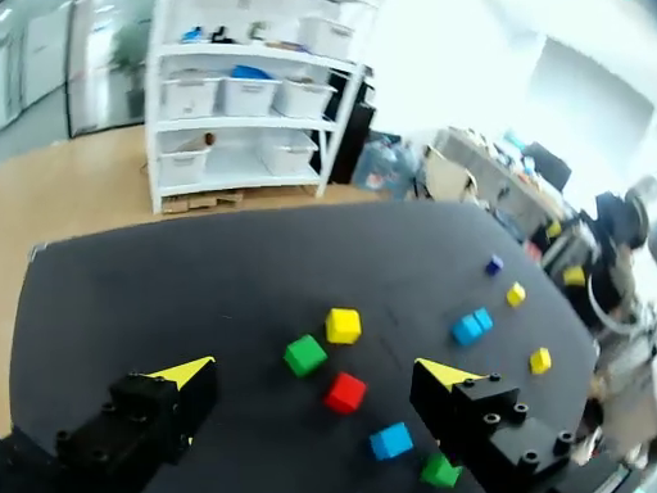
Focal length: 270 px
nearest pick (the spot at pixel 335,227, the spot at pixel 272,358): the spot at pixel 272,358
the spot at pixel 418,113 depth (from camera): 257.2 centimeters
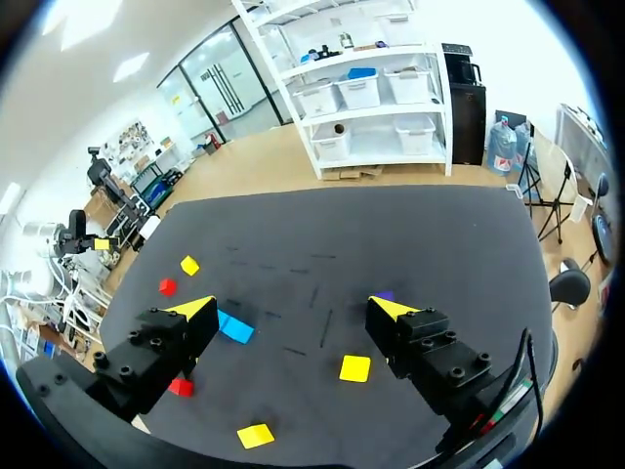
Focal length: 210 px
nearest pick (the spot at pixel 400,80, the spot at pixel 208,308): the spot at pixel 208,308
the spot at pixel 468,223 depth (from camera): 26.4 centimeters
